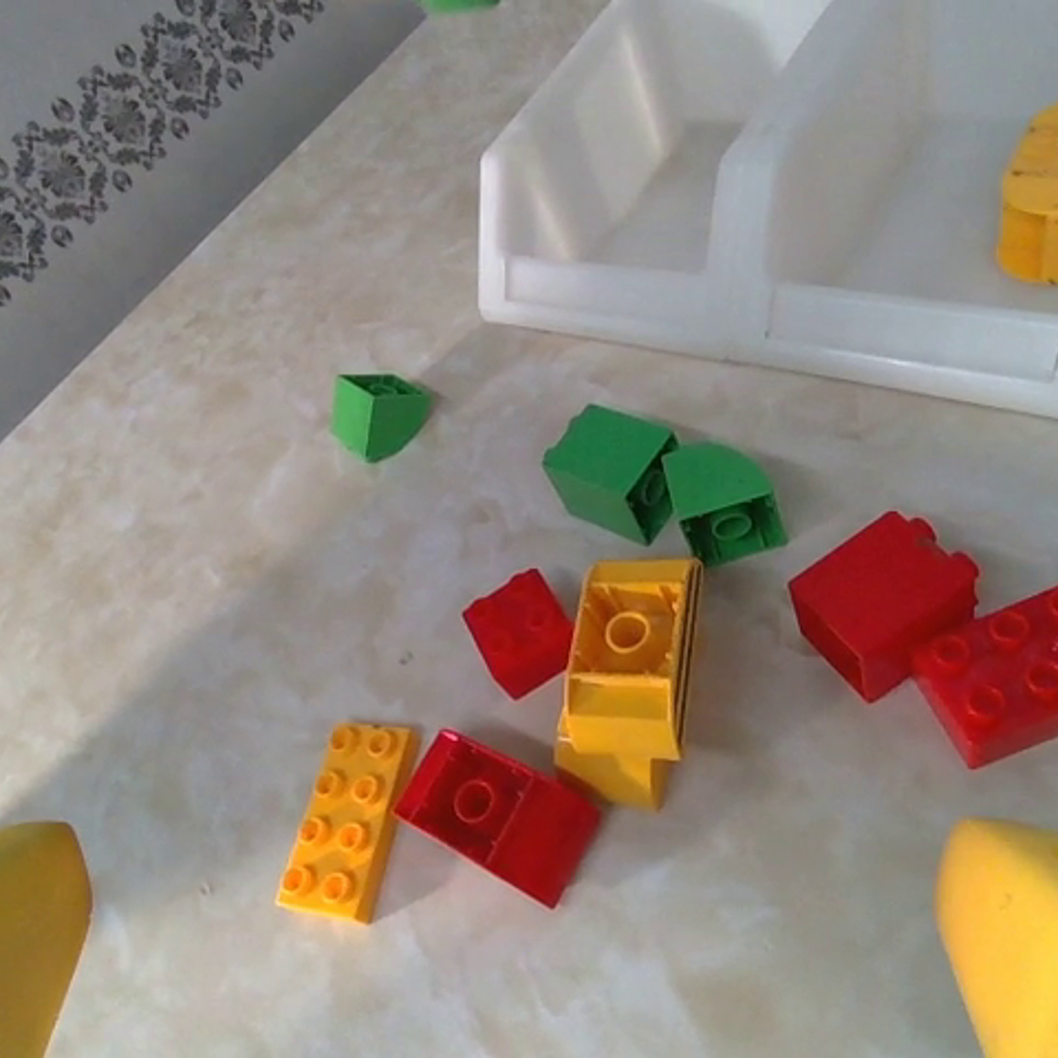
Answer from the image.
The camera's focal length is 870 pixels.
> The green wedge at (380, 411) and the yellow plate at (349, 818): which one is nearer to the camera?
The yellow plate, it seems.
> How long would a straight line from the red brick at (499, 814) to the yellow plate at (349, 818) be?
6.1 cm
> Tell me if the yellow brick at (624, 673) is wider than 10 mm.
Yep.
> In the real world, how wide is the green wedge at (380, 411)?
4.4 cm, roughly.
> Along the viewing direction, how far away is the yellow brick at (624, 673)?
The camera is 24.7 cm from the yellow brick at (624, 673).
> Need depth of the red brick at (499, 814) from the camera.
Approximately 25.8 cm.
